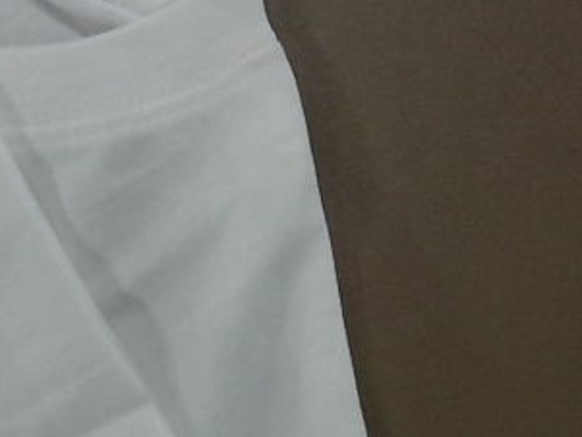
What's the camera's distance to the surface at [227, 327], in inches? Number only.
8.2

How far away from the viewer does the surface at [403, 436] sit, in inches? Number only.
8.0

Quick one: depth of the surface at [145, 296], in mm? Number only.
211

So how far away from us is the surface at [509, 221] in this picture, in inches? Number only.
8.2

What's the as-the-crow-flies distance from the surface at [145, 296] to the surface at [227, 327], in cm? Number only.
2.0

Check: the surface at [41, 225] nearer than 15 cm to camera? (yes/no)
no

